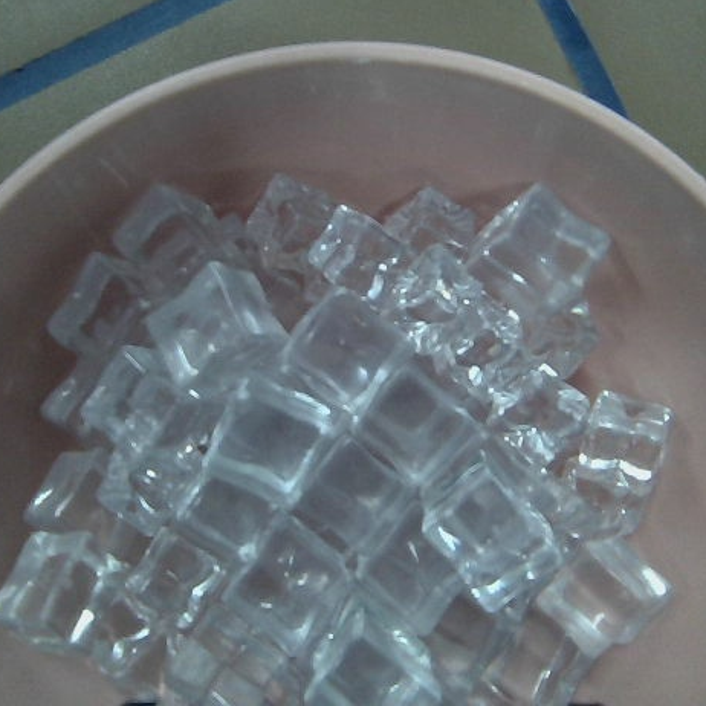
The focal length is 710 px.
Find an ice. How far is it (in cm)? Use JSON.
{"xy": [607, 595], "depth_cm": 18.5}
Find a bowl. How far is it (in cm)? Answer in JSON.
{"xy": [365, 121], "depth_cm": 16.0}
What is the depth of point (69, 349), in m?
0.180
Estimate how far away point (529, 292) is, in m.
0.180
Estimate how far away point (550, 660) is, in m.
0.186
